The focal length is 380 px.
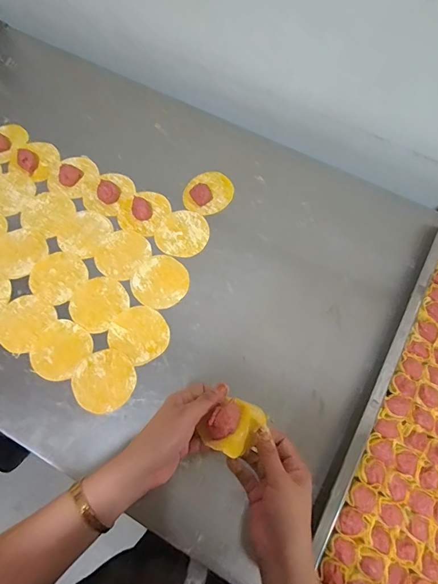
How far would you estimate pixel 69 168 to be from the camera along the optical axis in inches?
25.18

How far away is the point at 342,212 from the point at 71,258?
0.437 metres

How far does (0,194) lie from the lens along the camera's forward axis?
0.628 metres

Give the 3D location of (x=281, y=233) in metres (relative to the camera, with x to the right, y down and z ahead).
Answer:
(0.100, -0.093, 0.611)

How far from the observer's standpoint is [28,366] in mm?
531

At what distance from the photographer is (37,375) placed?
20.63 inches

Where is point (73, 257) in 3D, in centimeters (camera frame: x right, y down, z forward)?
(-22.3, -5.3, 59.0)

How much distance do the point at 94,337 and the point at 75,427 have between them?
4.72 inches

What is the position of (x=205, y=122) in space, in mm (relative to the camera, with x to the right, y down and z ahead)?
(-24, -295, 671)

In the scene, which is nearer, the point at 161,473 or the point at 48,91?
the point at 161,473

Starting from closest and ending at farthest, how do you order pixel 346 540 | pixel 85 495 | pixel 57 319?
pixel 85 495 → pixel 346 540 → pixel 57 319

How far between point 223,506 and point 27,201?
0.538m

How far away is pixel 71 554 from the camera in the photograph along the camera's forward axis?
13.08 inches

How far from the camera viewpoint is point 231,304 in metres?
0.566

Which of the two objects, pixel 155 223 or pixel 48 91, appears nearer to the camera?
pixel 155 223

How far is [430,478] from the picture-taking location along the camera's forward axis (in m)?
0.451

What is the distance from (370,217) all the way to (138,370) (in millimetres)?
439

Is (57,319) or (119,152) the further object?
(119,152)

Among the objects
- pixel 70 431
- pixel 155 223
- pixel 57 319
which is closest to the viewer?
pixel 70 431

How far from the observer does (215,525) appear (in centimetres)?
46.0

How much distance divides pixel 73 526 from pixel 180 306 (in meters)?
0.303

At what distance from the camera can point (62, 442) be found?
1.623 ft

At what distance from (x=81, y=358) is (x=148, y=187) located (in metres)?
0.303
